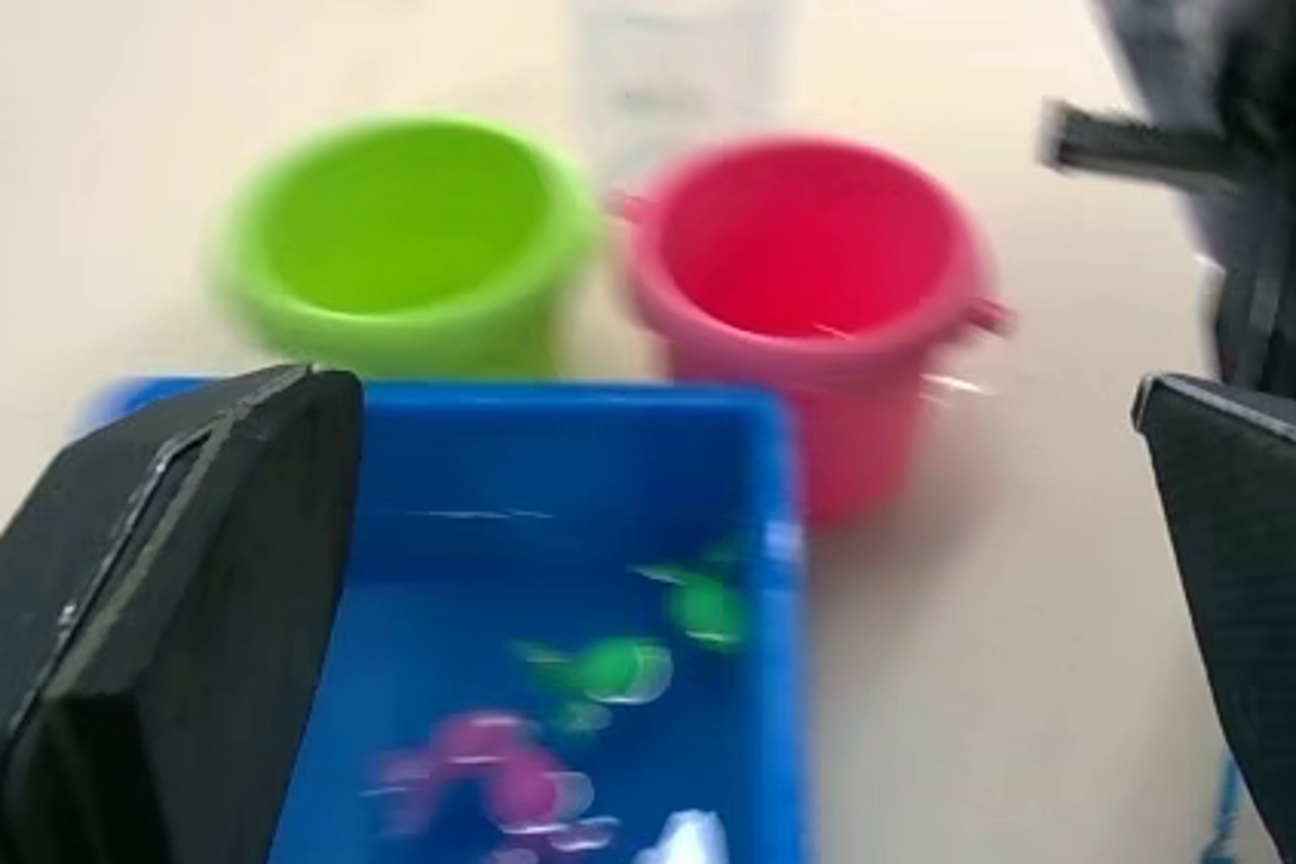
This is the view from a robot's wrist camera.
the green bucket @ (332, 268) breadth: 12 centimetres.
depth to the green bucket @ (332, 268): 42 centimetres.
